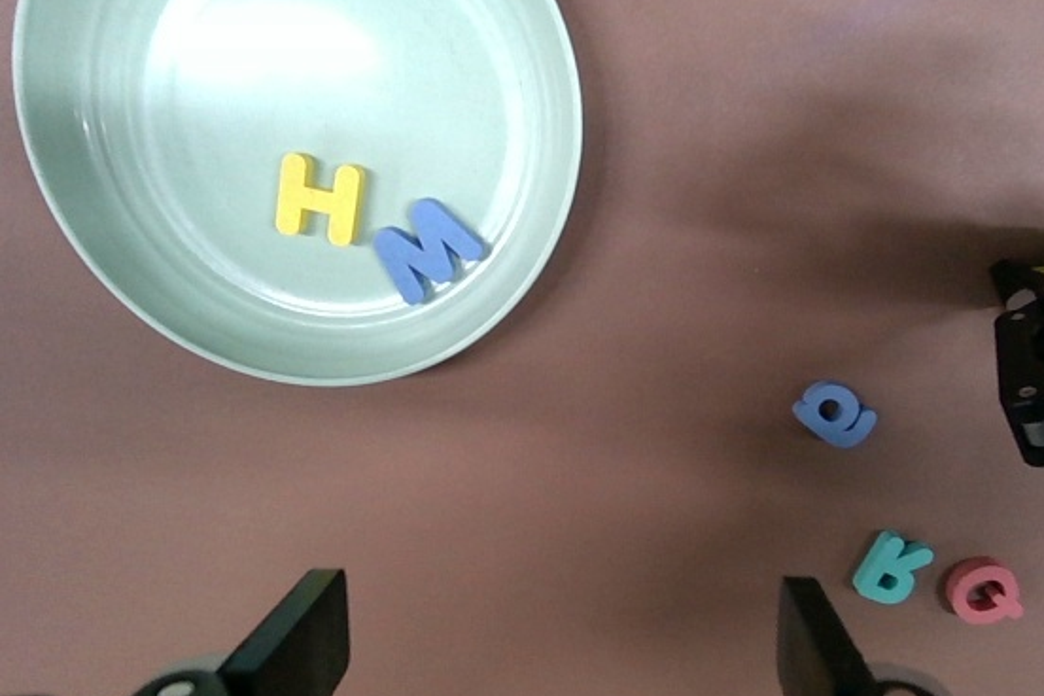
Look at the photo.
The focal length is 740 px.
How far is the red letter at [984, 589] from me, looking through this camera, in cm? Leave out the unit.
35.4
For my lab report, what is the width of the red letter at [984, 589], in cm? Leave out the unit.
3.6
